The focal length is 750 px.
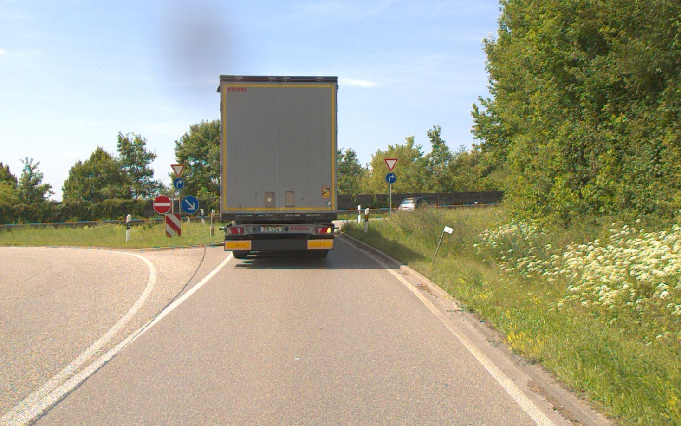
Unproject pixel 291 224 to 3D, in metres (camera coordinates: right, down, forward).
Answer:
(-1.28, 0.29, 19.63)

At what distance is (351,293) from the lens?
1226 cm

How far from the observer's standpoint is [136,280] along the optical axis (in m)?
14.3

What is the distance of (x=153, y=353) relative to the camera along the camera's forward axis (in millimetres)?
7590

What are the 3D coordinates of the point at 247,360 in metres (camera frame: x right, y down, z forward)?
(-0.89, 1.34, 7.19)

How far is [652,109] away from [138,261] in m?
12.5

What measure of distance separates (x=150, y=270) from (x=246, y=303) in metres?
6.16

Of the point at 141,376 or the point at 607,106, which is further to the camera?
the point at 607,106

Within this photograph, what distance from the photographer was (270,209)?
15915mm

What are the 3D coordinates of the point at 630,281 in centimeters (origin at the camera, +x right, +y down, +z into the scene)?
(363, 81, 941)

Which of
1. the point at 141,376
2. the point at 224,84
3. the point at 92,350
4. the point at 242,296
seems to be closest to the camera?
the point at 141,376

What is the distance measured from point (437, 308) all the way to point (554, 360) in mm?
4269

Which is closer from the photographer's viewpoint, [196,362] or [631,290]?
[196,362]

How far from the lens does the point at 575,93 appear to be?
20.2m

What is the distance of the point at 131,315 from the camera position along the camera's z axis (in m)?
9.95

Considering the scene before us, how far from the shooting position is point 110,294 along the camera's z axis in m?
12.2

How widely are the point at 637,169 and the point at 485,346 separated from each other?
28.6 feet

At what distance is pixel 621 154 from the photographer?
16.7 meters

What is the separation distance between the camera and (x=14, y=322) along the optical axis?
9.59m

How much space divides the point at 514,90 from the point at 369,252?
30.2 ft

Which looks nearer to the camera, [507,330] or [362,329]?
[507,330]

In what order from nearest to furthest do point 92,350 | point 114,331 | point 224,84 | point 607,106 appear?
point 92,350 < point 114,331 < point 224,84 < point 607,106

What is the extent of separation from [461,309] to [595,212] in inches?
338
